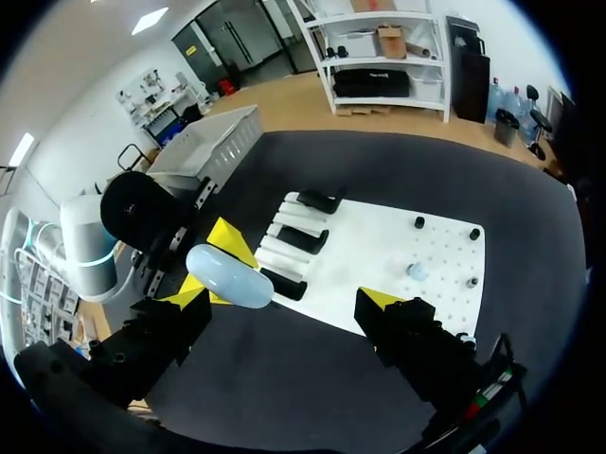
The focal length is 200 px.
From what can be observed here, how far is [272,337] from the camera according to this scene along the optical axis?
0.21 metres

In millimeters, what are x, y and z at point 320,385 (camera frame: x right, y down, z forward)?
(32, 174, 157)

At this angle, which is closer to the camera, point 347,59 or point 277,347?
point 277,347

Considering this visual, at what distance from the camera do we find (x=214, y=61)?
122.27 inches

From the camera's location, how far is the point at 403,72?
1259 millimetres

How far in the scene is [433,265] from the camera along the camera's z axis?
0.18 meters

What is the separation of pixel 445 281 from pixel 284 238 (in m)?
0.20

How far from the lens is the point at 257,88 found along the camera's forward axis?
3.33 m

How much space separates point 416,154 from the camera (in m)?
0.27

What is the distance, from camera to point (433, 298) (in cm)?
16.0

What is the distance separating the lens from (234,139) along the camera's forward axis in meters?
0.40

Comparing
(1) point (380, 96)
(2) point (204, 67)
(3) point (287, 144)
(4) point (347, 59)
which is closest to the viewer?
(3) point (287, 144)

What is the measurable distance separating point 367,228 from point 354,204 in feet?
0.14

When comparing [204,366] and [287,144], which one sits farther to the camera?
[287,144]

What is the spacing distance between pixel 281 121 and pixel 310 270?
2.18 meters

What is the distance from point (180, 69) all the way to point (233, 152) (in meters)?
4.87

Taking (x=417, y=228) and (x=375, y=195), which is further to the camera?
(x=375, y=195)

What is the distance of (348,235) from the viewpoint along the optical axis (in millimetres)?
239

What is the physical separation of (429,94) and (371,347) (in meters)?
1.95

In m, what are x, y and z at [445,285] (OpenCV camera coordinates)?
(0.167, 0.070, 0.160)

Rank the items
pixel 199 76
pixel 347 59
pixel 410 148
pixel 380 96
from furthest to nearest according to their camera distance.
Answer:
pixel 199 76
pixel 380 96
pixel 347 59
pixel 410 148

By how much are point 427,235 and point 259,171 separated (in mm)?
314

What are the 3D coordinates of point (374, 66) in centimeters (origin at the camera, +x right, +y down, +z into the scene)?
(85.2, -156.8, 145.0)
